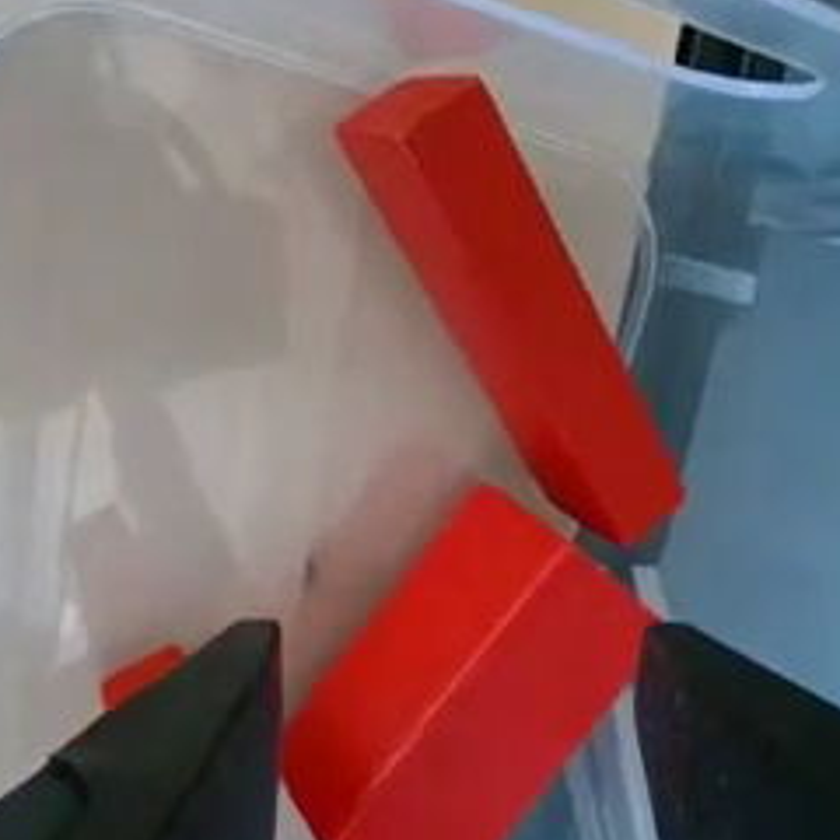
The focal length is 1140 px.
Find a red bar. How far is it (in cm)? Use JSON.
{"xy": [425, 138], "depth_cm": 15.0}
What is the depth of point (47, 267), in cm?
16.5
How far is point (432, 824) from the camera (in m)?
0.180
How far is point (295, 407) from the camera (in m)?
0.186
